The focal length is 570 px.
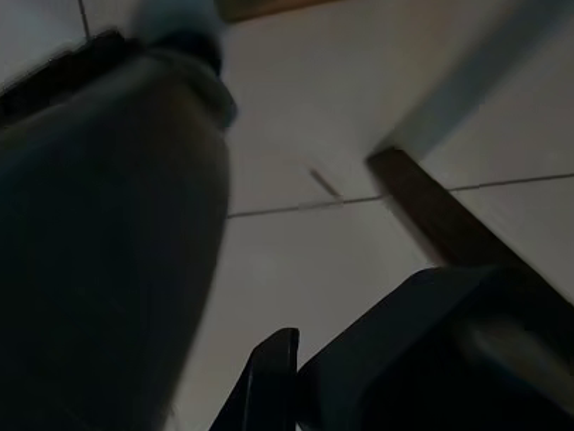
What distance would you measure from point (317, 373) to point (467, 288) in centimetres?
2.9

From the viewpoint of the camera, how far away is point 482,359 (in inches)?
3.46

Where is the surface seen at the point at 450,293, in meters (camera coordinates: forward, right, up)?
(0.096, 0.028, -0.013)

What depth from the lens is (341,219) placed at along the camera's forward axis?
640mm

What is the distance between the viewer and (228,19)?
0.555 meters

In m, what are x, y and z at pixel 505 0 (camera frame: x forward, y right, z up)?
(0.579, 0.218, 0.213)

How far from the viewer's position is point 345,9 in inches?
22.44

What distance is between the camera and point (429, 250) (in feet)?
1.478

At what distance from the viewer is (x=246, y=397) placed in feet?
0.288

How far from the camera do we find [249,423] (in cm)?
8.2

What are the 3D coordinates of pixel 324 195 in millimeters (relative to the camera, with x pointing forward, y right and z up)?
(629, 41, 22)

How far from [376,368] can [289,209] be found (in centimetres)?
54.5

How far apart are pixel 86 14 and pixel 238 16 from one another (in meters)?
0.141

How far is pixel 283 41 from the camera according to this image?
22.67 inches

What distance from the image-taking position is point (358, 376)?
0.284 ft

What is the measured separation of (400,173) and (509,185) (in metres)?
0.156

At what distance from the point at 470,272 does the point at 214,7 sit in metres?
0.517
